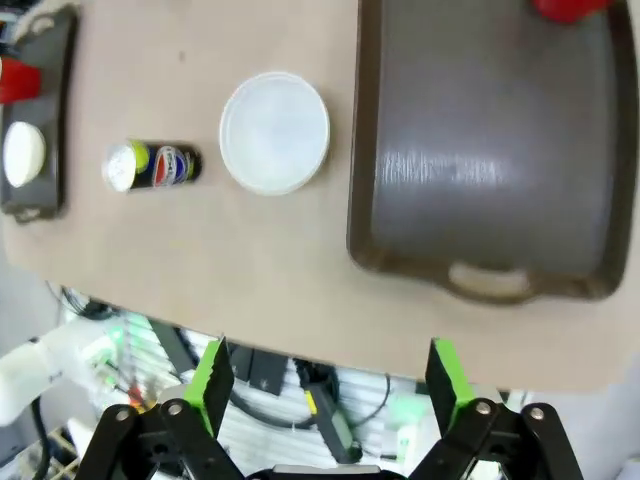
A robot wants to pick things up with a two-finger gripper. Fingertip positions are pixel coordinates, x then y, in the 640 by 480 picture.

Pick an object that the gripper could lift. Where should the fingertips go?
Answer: [[139, 132], [141, 197]]

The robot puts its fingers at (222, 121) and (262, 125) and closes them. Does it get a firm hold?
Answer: Yes

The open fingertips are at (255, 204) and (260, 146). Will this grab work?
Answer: Yes

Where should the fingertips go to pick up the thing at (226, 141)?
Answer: [[290, 99], [296, 69]]

